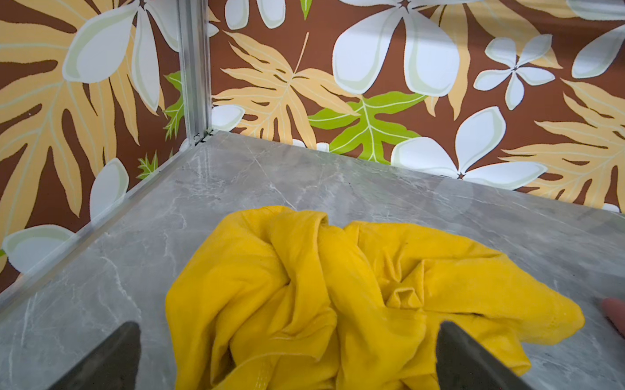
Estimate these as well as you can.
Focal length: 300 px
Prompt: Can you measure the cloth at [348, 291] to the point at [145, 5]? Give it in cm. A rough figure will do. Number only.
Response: 42

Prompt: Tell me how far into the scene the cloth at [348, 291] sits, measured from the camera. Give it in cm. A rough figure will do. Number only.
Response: 18

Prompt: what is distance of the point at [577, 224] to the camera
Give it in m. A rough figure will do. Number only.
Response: 0.44

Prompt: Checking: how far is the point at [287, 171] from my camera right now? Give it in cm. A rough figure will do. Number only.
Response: 44

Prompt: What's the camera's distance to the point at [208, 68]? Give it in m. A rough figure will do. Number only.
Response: 0.50

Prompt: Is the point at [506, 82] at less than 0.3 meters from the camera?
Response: no

